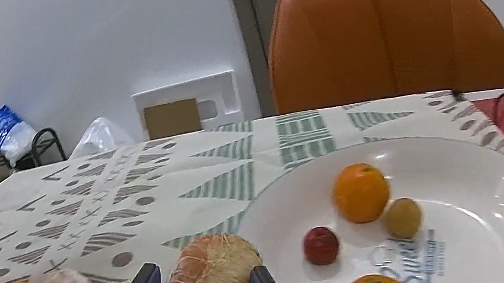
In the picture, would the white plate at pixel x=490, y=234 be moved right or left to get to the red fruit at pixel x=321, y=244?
left

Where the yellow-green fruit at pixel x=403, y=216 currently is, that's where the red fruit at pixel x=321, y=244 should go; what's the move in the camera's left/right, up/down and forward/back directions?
5.6 cm to the right; 1.6 cm up; 0.3 cm back

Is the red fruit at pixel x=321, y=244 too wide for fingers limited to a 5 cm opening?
nope

